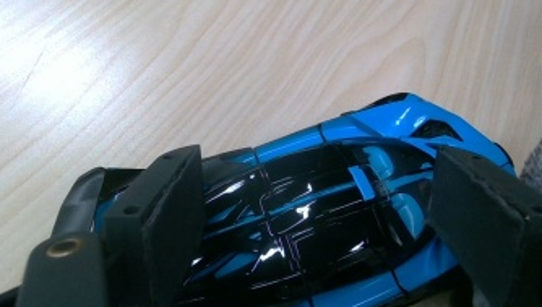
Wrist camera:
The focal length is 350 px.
Q: Measured from the camera, is pixel 302,96 farther than pixel 391,241? Reply YES or NO.
A: YES.
Q: At what distance from the camera does pixel 361,150 appear?
A: 11.6 centimetres, roughly.
Q: How far is pixel 315,202 from pixel 361,150?
A: Straight line: 2.6 centimetres.
Q: Is pixel 305,184 further away from the camera than pixel 244,304? Reply YES or NO.
A: YES.
Q: How far is pixel 383,161 from me, looking through this camera?
A: Pixel 383,161 sits about 11.5 centimetres away.
Q: How far away from the viewer does pixel 315,202 sit?
A: Around 10.4 centimetres.
